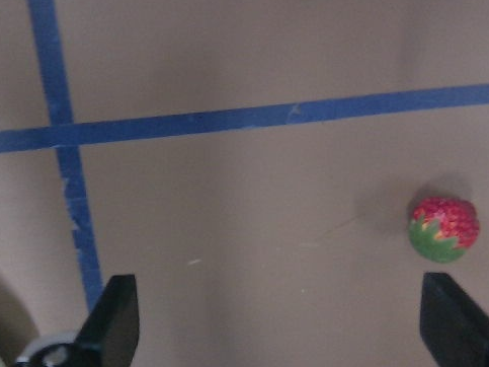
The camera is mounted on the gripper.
gap fingertips the strawberry (centimetres) = 10
